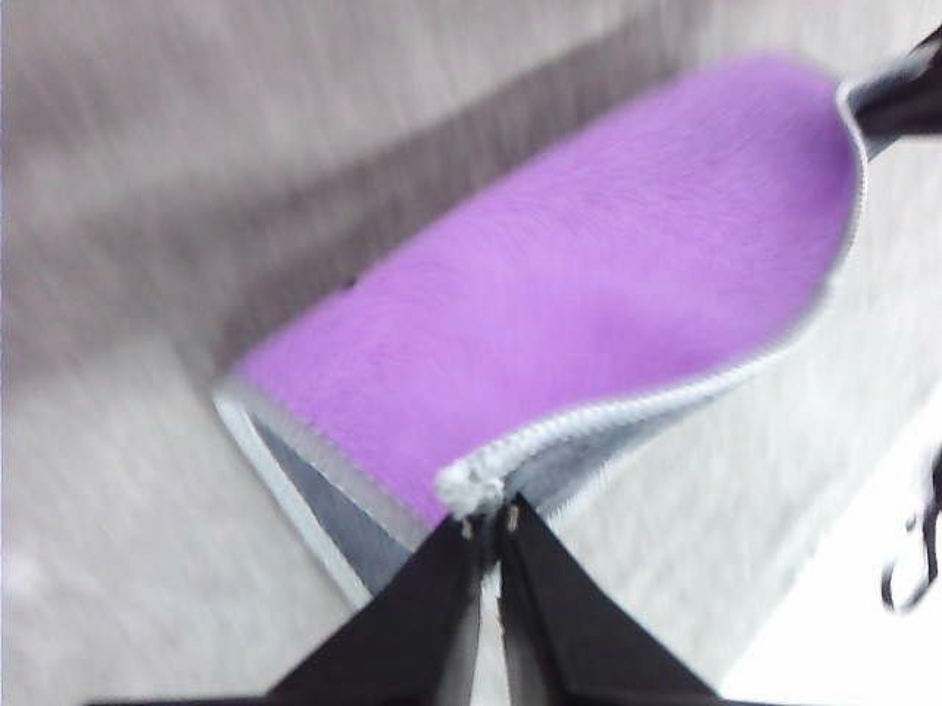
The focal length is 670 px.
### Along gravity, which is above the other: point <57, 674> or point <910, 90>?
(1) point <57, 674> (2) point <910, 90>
2

